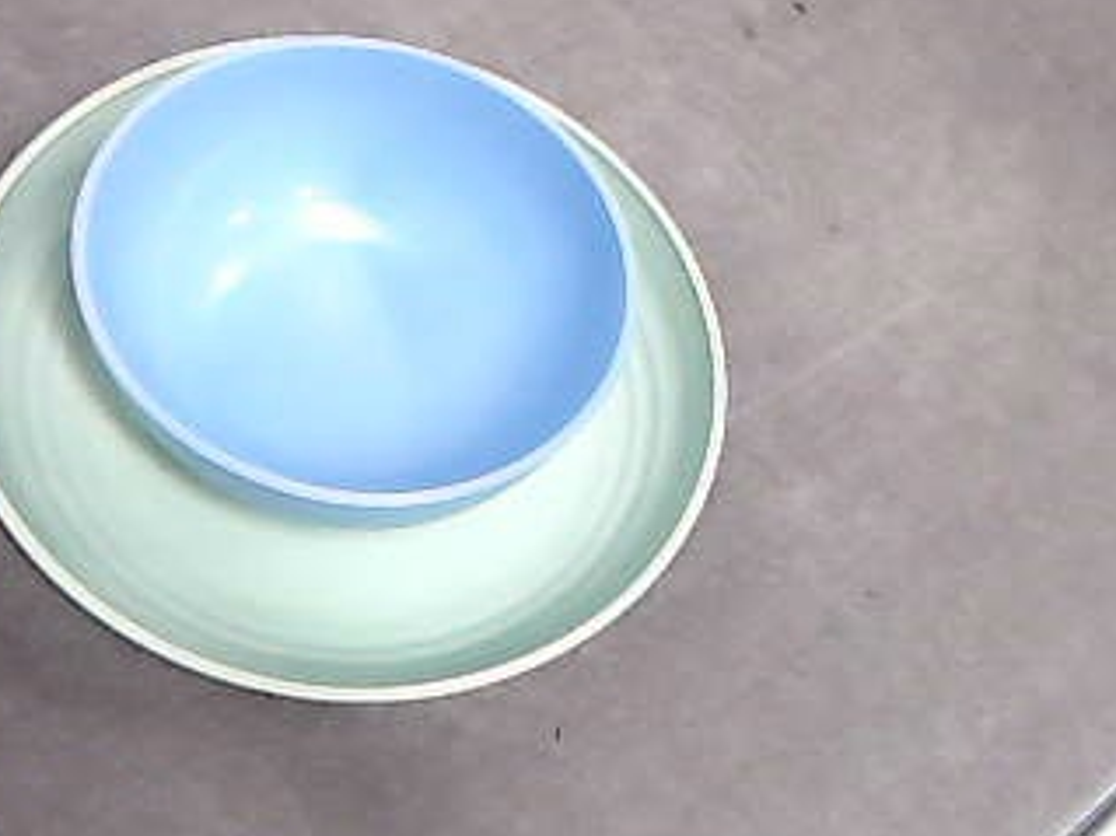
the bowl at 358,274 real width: 13.5 cm
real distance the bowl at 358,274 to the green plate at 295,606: 10.1 cm
